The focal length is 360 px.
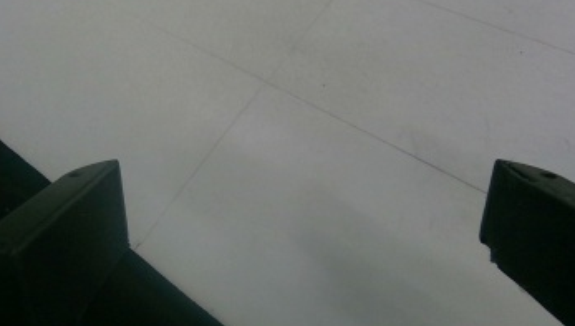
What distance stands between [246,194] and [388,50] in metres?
0.111

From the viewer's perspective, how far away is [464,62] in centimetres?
19.2

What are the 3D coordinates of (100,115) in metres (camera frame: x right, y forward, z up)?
(-0.107, 0.200, 0.028)

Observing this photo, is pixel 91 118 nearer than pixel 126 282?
No

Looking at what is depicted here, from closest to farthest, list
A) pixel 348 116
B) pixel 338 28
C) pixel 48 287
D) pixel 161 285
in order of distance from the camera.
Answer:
pixel 48 287, pixel 161 285, pixel 348 116, pixel 338 28

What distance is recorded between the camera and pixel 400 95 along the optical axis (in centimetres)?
18.8

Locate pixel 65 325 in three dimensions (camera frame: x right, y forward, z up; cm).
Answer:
(-4.1, 6.5, -3.0)

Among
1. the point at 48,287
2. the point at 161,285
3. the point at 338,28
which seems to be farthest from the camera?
the point at 338,28

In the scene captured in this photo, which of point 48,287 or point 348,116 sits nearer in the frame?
point 48,287

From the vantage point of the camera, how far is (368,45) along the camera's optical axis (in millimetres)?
202

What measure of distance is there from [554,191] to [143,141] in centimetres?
17.5

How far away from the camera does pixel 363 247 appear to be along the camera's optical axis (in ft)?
0.526

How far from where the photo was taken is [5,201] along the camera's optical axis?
187 mm

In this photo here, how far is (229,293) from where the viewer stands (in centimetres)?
15.7

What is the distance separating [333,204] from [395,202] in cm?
2.8

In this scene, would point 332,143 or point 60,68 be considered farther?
point 60,68

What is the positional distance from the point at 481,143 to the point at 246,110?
11.7 centimetres

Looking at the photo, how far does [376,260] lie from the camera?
0.158 m

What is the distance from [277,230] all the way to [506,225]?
0.098 metres

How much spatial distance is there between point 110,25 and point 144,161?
10.6 cm

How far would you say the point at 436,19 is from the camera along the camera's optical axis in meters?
0.205

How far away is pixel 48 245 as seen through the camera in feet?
0.200

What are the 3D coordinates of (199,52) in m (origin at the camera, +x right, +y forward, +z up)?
(-0.053, 0.210, 0.066)
